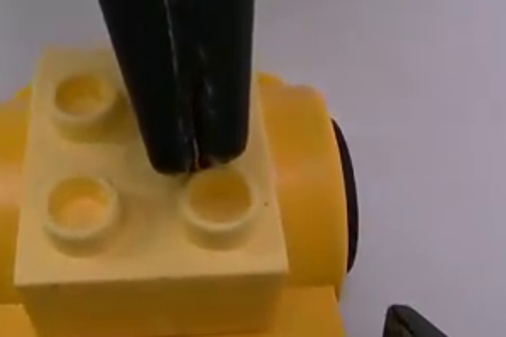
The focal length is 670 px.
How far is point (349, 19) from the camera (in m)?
0.15
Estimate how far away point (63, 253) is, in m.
0.08
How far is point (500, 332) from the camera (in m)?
0.11
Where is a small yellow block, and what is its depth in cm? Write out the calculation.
Pixel: (132, 251)
Edge pixels: (22, 194), (275, 194)
Apparent size = 275 - 22 = 253 px
True size ≈ 3.1 cm
Distance = focal length × true size / apparent size = 670 × 3.1 / 253 = 8.2 cm
